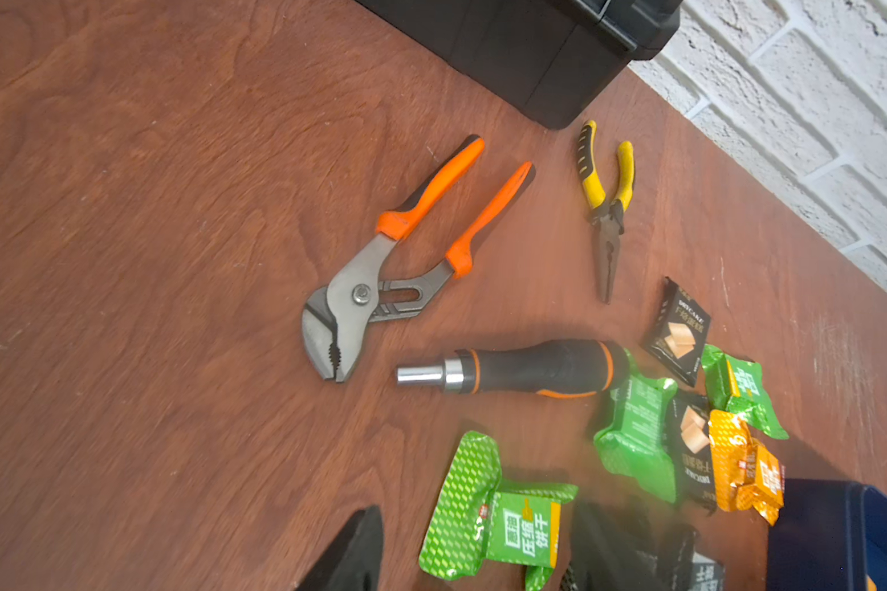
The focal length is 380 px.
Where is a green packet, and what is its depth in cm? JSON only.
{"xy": [494, 517], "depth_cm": 20.3}
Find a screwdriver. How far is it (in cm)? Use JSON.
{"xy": [566, 368], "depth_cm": 23.4}
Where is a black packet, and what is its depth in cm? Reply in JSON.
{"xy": [676, 337], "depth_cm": 31.1}
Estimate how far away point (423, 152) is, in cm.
27.8
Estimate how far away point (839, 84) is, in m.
0.407
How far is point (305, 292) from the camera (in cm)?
21.6
